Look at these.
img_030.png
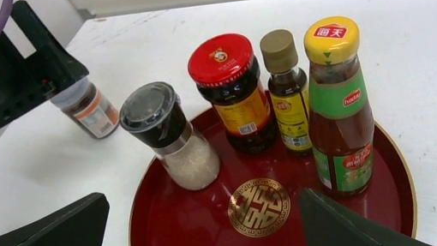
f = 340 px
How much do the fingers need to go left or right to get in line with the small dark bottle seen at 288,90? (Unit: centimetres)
Right: 7.4 cm.
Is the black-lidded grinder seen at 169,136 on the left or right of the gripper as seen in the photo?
Left.
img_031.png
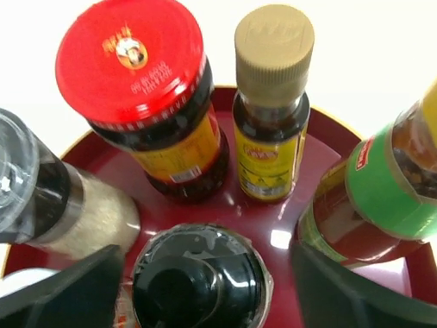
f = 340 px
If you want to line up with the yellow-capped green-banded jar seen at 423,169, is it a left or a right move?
Right.
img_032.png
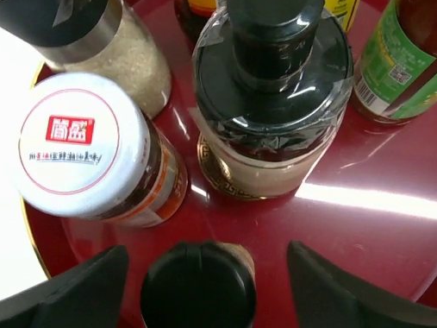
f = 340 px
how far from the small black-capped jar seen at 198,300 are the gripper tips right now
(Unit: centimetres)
Around 3.9 cm.
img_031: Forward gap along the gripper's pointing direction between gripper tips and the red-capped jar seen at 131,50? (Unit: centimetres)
Around 6.0 cm.
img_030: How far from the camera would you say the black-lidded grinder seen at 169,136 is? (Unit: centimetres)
Around 33.2 cm.
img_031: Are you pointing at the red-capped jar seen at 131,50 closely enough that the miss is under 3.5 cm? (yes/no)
No.
